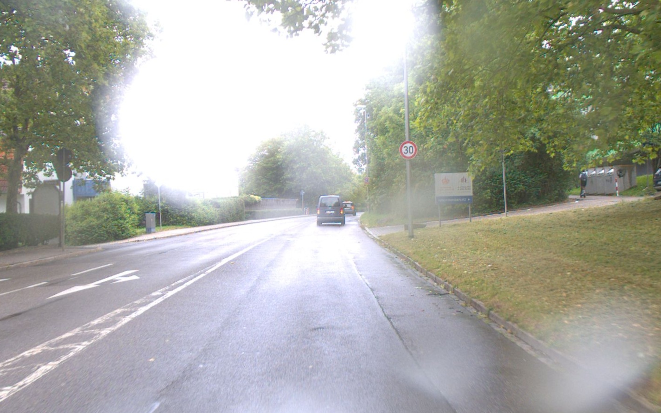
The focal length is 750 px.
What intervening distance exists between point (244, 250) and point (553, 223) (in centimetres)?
969

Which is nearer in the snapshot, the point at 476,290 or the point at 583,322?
the point at 583,322

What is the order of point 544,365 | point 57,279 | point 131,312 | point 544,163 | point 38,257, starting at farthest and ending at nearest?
point 544,163 > point 38,257 > point 57,279 > point 131,312 > point 544,365

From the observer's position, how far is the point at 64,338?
343 inches

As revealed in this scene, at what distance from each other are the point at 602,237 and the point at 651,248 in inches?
116

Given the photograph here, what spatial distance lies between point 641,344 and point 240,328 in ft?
15.0

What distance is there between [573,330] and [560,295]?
2.08m

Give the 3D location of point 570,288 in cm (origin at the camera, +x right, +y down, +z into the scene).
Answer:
(338, 109, 1058)

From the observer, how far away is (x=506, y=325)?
9397 mm

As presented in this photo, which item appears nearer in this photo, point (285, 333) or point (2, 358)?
point (2, 358)

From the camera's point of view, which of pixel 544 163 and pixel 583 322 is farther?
pixel 544 163

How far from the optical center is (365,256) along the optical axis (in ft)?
66.2

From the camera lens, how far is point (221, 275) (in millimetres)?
15868

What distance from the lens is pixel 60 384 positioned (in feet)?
21.0

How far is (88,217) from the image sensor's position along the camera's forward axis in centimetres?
4015

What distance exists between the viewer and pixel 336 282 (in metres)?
14.3

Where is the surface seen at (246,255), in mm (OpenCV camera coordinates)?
(-2438, 1341, 21607)

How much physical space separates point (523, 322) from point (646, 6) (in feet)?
11.9

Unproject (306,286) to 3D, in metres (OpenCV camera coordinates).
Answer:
(-0.44, 1.40, 13.68)

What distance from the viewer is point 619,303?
29.0 feet

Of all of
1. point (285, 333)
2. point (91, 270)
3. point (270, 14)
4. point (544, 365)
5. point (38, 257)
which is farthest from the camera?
point (38, 257)

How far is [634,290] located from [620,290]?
0.79ft

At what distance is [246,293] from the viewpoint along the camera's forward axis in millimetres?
12827
